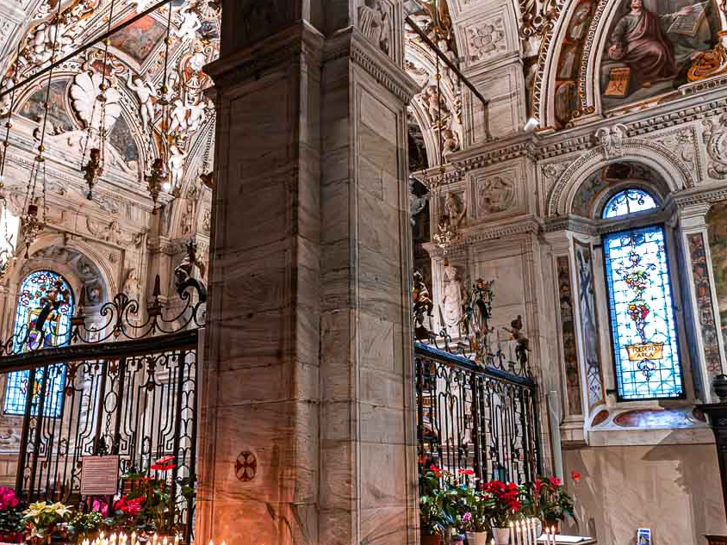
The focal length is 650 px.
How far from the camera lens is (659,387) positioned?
371 inches

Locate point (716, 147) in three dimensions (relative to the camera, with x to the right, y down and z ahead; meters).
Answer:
(4.86, -1.72, 9.24)

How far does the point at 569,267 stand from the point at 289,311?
22.8ft

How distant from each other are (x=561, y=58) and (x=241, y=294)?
851 centimetres

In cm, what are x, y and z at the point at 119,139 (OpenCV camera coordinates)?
(-584, -316, 1548)

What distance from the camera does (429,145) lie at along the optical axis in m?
12.9

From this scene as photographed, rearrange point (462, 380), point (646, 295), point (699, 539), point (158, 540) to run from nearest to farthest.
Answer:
point (158, 540) → point (462, 380) → point (699, 539) → point (646, 295)

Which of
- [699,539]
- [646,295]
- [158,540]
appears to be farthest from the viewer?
[646,295]

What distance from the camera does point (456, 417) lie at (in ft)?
31.6

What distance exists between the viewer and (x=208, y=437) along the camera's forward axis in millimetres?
4038

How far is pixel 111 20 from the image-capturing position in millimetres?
13221

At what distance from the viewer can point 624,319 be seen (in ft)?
32.3

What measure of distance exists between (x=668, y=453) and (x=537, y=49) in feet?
21.4

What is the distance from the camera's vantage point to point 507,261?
10156 mm

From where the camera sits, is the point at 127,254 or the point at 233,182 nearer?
the point at 233,182

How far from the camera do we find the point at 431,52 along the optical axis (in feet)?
40.3

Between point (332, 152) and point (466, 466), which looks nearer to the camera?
point (332, 152)

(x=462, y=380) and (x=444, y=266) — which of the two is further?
(x=444, y=266)

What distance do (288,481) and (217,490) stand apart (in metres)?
0.54

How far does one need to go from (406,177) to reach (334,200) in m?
0.76

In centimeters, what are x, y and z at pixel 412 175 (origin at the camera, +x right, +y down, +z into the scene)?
(91, -182, 1236)

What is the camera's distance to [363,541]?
3.65 meters

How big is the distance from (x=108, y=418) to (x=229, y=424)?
108 inches
